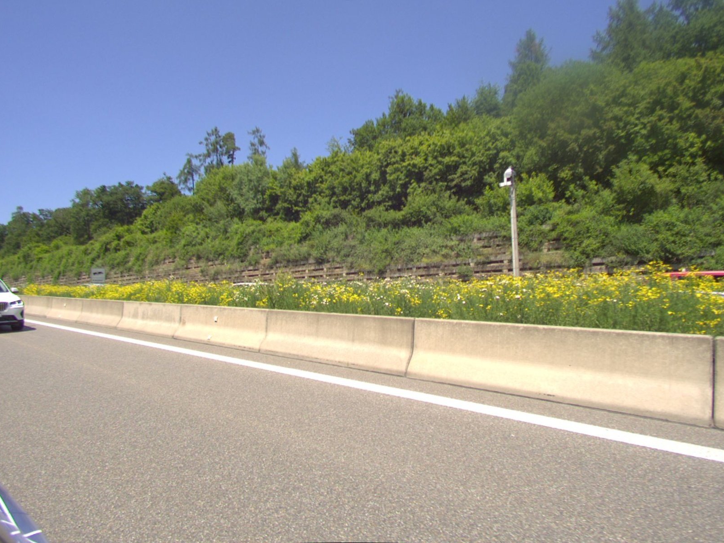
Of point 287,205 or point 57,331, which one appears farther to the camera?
point 287,205

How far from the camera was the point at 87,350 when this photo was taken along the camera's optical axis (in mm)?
9574

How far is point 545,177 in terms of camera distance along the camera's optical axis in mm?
33701

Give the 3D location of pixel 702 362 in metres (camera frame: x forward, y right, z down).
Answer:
(4.45, 3.30, 0.86)

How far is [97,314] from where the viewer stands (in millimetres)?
14707

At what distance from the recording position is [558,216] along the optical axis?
95.2 feet

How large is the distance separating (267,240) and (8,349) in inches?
1515

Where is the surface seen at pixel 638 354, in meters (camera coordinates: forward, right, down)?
(4.81, 2.91, 0.85)

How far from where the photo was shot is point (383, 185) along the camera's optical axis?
147ft

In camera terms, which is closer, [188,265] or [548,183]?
[548,183]

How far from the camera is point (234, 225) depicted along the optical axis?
175 feet

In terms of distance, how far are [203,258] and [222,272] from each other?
562 cm

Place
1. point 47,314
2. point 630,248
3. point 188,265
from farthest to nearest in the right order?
point 188,265 → point 630,248 → point 47,314

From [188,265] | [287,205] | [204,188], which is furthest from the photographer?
[204,188]

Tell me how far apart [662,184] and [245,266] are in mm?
37695

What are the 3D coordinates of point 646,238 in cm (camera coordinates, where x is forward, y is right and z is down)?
(2473, 1537, -175)

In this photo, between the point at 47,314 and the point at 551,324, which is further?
the point at 47,314

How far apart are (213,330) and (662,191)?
84.1 feet

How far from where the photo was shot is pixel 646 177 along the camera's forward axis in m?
25.1

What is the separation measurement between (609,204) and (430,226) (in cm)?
1193

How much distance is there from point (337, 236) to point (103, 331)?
90.9 ft

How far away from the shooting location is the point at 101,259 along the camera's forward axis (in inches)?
2970

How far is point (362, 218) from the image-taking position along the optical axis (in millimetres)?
39797
